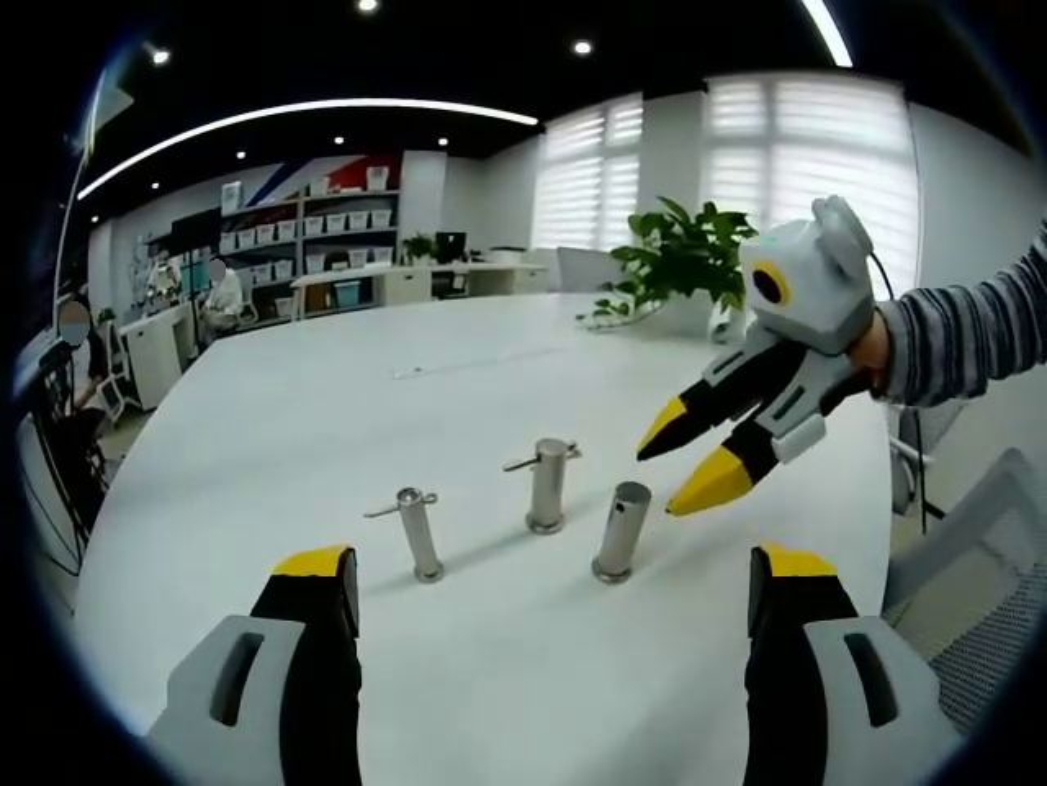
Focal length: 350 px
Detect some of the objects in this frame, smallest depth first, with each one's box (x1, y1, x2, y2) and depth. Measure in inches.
1. green potted plant: [579, 196, 757, 334]; 29.3 in
2. white desk: [291, 262, 548, 319]; 99.0 in
3. black computer monitor: [435, 233, 466, 264]; 129.3 in
4. white storage bin: [276, 219, 296, 242]; 130.0 in
5. white storage bin: [252, 262, 273, 283]; 131.2 in
6. white storage bin: [275, 259, 294, 280]; 137.8 in
7. white storage bin: [304, 216, 324, 236]; 137.8 in
8. white storage bin: [326, 213, 347, 233]; 144.9 in
9. white storage bin: [366, 167, 389, 192]; 147.6 in
10. white storage bin: [348, 211, 368, 231]; 151.3 in
11. white storage bin: [371, 210, 393, 228]; 158.1 in
12. white storage bin: [371, 247, 393, 264]; 164.6 in

